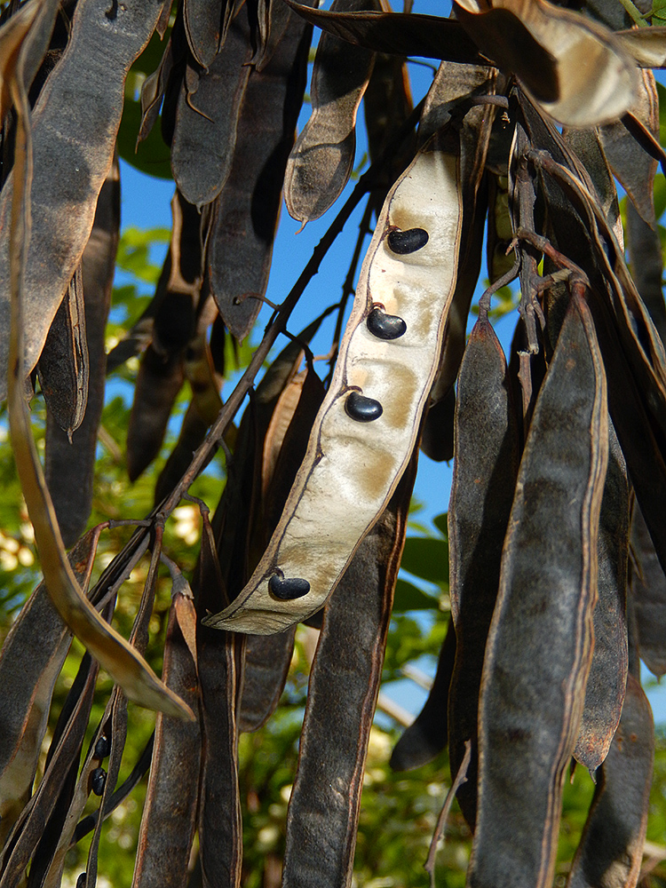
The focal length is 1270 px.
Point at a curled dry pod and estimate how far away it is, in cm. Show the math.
Location: (378, 378)
Endpoints: (279, 630), (456, 137)
Span in pixels = √((456 − 279)² + (630 − 137)²) = 524 px
True span ≈ 6.6 cm
Distance from the camera = focal length × true span ÷ span in pixels = 1270 × 6.6 ÷ 524 = 16.0 cm
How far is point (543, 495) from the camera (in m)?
0.140
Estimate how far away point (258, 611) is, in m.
0.162
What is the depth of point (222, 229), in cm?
20.3
